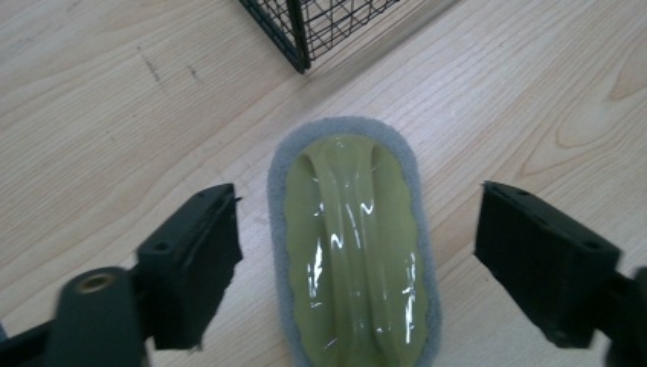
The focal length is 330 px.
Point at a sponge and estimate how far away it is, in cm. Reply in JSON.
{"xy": [357, 291], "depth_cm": 14.5}
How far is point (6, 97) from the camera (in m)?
0.213
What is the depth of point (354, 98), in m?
0.202
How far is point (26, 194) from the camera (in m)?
0.201
